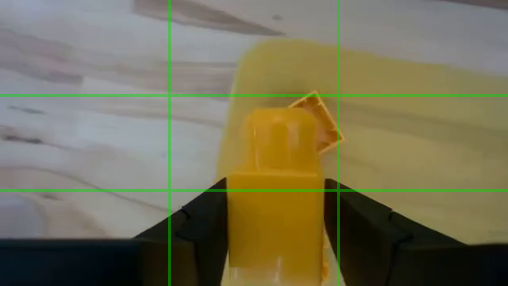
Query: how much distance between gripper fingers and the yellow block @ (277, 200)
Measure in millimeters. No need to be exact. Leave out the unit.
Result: 21
